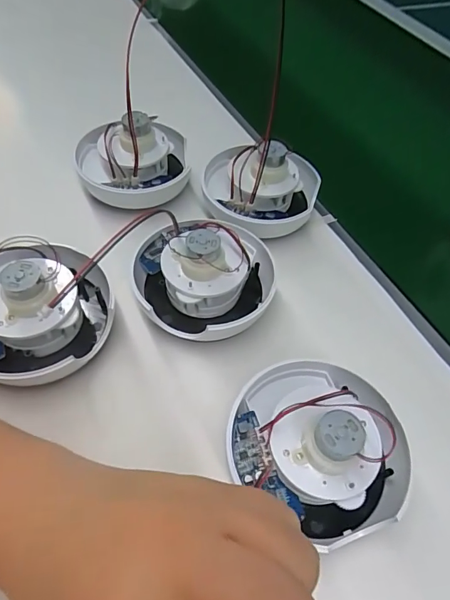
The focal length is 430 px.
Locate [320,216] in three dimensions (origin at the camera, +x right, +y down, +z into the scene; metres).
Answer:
(0.095, -0.083, 0.423)

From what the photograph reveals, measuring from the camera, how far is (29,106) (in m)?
1.158

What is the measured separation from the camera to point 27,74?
1065mm

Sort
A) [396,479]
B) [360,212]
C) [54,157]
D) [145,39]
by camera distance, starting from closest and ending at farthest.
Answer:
1. [396,479]
2. [145,39]
3. [360,212]
4. [54,157]

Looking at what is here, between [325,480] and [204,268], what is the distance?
153 mm

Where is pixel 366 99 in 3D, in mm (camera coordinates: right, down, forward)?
(286, -405, 863)

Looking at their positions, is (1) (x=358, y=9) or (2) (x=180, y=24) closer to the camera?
(1) (x=358, y=9)

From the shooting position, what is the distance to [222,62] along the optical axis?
115.5 cm

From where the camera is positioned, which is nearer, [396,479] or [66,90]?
[396,479]

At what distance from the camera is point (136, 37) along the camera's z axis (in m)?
0.653

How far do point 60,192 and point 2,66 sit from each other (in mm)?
413

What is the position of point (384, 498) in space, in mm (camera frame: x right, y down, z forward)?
(96, 120, 257)

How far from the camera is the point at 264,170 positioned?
13.94 inches

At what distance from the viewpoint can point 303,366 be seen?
0.936 feet

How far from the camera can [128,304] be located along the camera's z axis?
355mm

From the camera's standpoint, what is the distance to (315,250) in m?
0.393

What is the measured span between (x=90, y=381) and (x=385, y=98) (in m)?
0.820

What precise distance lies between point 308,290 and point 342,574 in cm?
21.2

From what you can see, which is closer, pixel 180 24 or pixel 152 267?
pixel 152 267

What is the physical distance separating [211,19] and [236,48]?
127 millimetres

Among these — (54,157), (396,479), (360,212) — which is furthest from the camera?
(54,157)

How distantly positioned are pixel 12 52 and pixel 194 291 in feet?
3.484

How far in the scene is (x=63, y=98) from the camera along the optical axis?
42.60 inches
